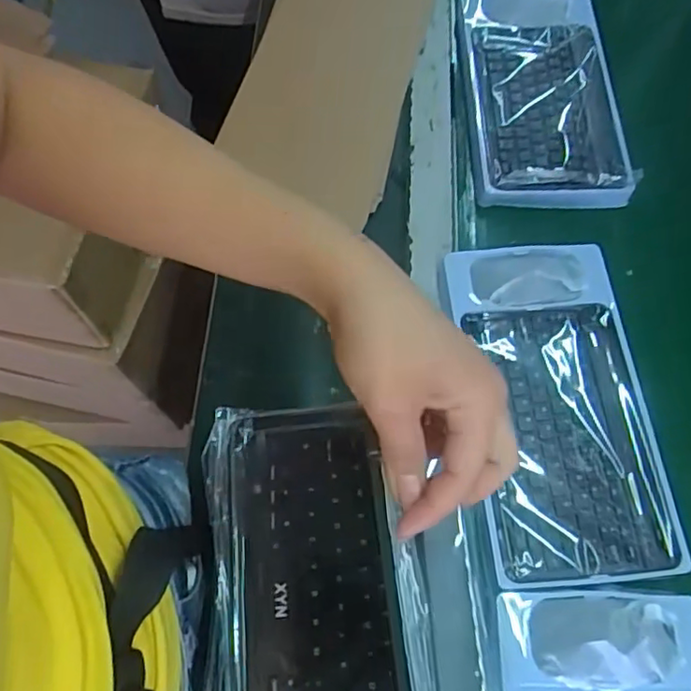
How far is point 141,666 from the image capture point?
11.71 inches

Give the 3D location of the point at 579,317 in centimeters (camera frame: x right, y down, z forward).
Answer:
(23.4, -2.8, 61.3)

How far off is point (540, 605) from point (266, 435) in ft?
0.879

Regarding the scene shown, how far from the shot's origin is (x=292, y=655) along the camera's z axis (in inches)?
15.46

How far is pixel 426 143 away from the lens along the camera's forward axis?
73.7cm

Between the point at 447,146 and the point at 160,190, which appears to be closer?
the point at 160,190

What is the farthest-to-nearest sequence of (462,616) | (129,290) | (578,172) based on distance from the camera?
(129,290), (578,172), (462,616)

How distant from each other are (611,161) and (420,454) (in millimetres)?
545

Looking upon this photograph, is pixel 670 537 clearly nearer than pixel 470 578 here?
No

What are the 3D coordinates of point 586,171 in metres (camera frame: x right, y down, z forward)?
(0.267, -0.193, 0.674)

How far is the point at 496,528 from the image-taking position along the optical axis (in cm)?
53.0

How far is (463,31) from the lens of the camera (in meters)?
0.797

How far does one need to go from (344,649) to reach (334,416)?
155 millimetres

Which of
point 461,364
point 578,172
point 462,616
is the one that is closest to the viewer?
point 461,364

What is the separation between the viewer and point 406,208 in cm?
69.9

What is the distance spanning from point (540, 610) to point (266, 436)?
26.9 cm

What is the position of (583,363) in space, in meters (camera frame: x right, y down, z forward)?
(0.234, 0.017, 0.600)

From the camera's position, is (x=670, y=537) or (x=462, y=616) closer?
(x=462, y=616)

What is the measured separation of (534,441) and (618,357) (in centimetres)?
12.9

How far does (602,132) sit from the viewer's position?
71.1 cm

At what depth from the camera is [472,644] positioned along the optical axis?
388mm

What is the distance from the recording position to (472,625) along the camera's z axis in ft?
1.278

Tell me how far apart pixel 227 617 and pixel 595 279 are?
47.0 cm
